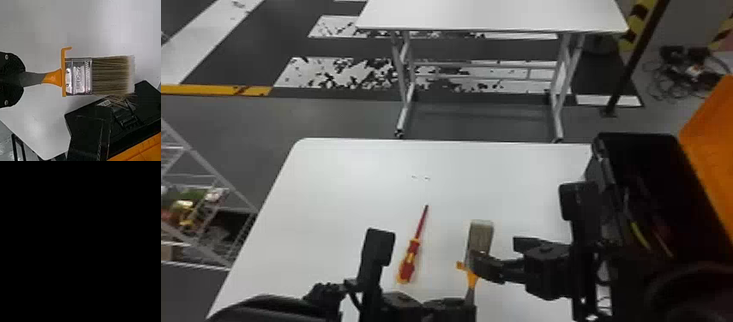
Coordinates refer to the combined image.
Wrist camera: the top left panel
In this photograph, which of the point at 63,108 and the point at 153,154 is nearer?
the point at 63,108

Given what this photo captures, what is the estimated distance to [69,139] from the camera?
64.5 cm

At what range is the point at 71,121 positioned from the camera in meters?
0.463

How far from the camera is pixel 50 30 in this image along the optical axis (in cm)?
26.7

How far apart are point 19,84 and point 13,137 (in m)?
1.894

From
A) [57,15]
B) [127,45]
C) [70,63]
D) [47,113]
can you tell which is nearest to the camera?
[70,63]

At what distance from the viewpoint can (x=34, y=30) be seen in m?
0.253

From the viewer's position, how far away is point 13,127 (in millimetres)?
416

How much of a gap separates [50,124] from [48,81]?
13.47 inches

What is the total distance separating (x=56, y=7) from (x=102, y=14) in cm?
9.9

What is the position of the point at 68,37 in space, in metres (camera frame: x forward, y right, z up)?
(0.294, -0.026, 0.087)

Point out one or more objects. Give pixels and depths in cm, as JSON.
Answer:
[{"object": "brush", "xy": [78, 76], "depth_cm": 19.1}]

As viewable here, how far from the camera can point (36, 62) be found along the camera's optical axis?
0.983 feet

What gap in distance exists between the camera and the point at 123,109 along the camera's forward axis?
0.466m

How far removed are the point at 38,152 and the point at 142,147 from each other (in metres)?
0.428

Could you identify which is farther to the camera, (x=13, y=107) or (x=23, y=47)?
(x=13, y=107)

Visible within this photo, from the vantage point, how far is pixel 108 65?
199 mm

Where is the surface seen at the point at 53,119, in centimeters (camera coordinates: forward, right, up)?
(47.8, -8.9, -12.8)
